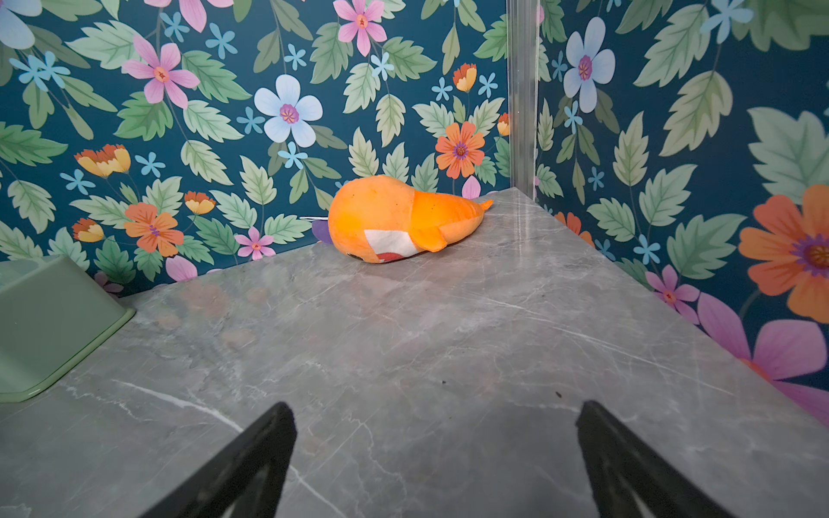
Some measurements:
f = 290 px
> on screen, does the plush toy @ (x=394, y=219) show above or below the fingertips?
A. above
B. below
A
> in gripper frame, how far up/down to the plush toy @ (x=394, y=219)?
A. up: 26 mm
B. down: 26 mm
B
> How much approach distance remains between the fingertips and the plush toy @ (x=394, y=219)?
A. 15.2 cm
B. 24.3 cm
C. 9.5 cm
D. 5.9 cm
B
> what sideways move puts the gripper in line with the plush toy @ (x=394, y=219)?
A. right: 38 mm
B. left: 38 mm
B
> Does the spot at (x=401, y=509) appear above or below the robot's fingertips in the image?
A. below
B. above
A
